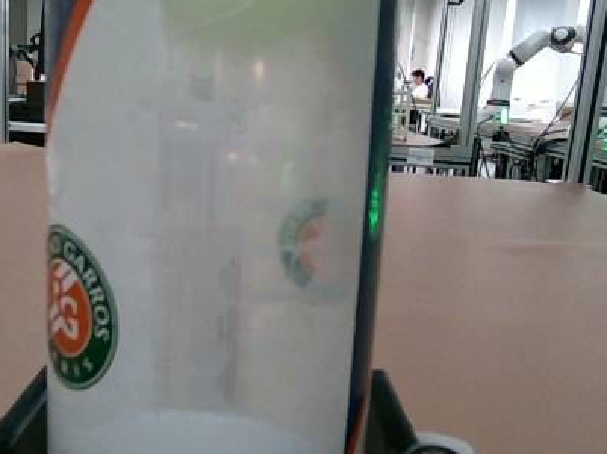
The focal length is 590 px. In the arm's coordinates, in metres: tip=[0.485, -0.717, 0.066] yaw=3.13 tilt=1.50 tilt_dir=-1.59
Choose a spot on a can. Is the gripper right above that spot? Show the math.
Can: at (218, 200)
Spot straight below the gripper: below the image
Error right in the image ≈ 0.002 m
Error up in the image ≈ -0.062 m (measured parallel to the ground, though from here the point appears above the landing spot)
Image right, in the arm's axes = (cos(yaw), sin(yaw)) = (cos(3.13), sin(3.13)) = (-1.000, 0.012)
Image up, in the arm's axes = (-sin(yaw), cos(yaw)) = (-0.012, -1.000)
Move = error right × image right + error up × image up = 0.002 × (-1.000, 0.012) + (-0.062) × (-0.012, -1.000) = (-0.001, 0.062) m
Target = tip + move = (0.485, -0.717) + (-0.001, 0.062) = (0.484, -0.655) m
Length of the move = √((-0.001)² + 0.062²) = 0.062 m
Lined up (within 0.02 m)? 0.062 ≥ 0.02, so no
